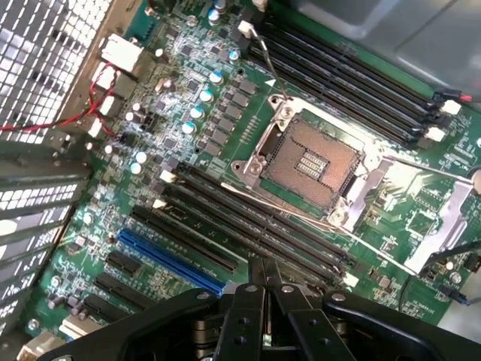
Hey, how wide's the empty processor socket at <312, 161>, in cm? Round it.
I'd put it at 6 centimeters.
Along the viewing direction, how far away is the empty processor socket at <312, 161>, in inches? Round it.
Its depth is about 9 inches.
